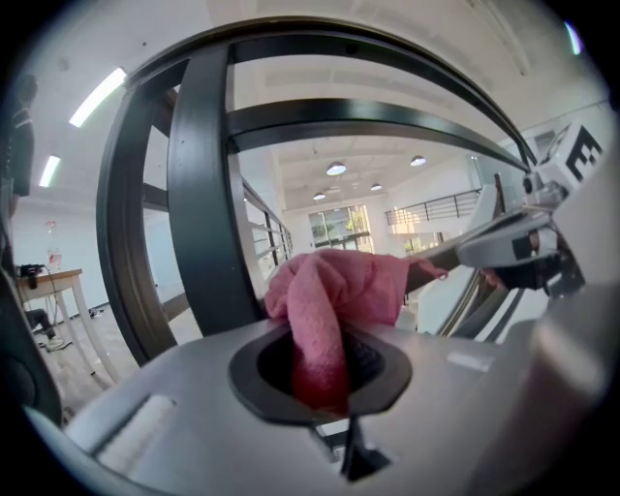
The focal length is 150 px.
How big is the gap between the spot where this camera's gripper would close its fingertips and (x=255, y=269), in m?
0.066

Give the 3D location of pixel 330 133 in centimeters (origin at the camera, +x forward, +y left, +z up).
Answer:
(13.4, -2.0, 11.7)

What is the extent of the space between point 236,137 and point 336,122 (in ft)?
0.308

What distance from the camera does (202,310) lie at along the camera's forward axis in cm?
9.8

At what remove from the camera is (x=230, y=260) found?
9.9 cm

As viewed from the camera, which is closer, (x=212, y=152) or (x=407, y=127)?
(x=212, y=152)

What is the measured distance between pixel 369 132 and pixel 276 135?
0.103 m

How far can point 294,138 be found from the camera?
0.426 feet

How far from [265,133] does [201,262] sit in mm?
123

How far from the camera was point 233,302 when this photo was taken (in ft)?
0.331

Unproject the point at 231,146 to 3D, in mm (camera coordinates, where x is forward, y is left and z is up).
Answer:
(106, 72, 85)

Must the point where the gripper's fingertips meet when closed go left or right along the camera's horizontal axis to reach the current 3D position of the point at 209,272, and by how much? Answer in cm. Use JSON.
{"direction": "left", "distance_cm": 8.5}

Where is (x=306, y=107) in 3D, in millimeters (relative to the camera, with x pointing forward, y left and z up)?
(107, 5, 126)

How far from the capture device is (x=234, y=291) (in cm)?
10.1

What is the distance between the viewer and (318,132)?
0.128 meters

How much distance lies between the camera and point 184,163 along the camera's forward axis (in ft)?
0.287

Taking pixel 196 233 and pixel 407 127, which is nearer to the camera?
pixel 196 233

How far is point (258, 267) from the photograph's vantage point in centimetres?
12.9

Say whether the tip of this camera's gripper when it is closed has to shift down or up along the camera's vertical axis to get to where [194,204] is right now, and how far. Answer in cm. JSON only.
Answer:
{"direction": "up", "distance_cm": 8.2}

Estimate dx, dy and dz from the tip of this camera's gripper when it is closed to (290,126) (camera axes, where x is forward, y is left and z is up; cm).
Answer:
(0.2, 2.8, 15.9)

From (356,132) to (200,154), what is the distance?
156 mm

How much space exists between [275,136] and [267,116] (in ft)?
0.067

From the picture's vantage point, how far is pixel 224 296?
10.0cm

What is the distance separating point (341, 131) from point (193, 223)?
0.539 ft
